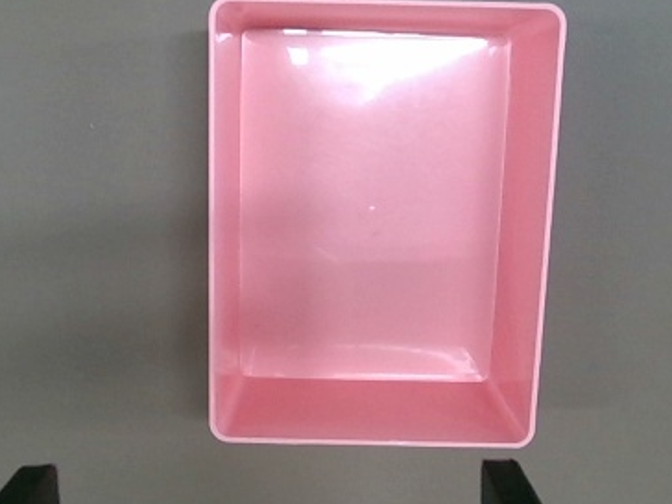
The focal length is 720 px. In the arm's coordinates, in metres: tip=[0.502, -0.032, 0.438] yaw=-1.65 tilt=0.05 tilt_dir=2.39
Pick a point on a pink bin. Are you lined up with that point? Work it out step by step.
Pink bin: at (384, 128)
Spot straight below the gripper: (315, 204)
Gap right in the image ≈ 0.058 m
Gap up in the image ≈ 0.063 m
Image right, in the arm's axes = (cos(yaw), sin(yaw)) = (cos(-1.65), sin(-1.65)) = (-0.079, -0.997)
Image up, in the arm's axes = (-sin(yaw), cos(yaw)) = (0.997, -0.079)
Move = gap right × image right + gap up × image up = 0.058 × (-0.079, -0.997) + 0.063 × (0.997, -0.079) = (0.058, -0.063) m
New position = tip + move = (0.502, -0.032) + (0.058, -0.063) = (0.560, -0.095) m
Distance to move = √(0.058² + (-0.063)²) = 0.086 m
Lined up (within 0.02 m)? 0.086 ≥ 0.02, so no
